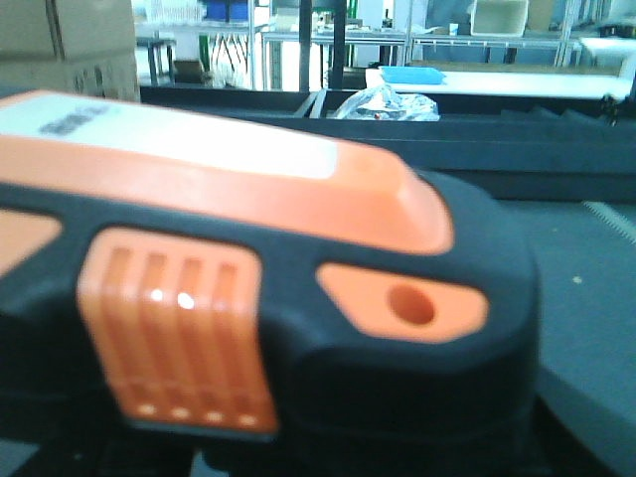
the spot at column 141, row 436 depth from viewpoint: 0.069 metres
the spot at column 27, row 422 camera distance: 0.069 metres
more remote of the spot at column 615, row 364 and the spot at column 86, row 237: the spot at column 615, row 364
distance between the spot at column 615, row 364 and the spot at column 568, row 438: 0.356 metres
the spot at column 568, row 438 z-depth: 0.072 metres
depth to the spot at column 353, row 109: 1.430 metres
